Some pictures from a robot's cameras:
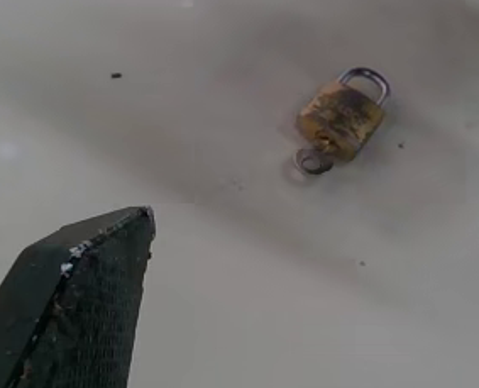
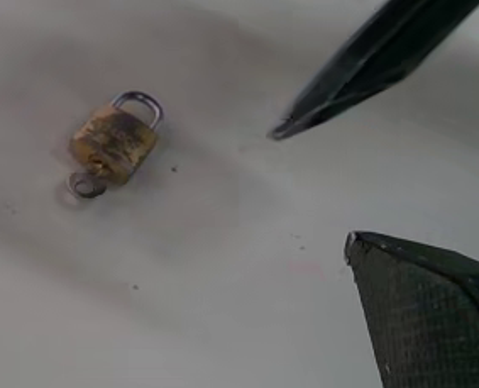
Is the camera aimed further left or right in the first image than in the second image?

left

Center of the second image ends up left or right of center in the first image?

right

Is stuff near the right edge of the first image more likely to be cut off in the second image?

no

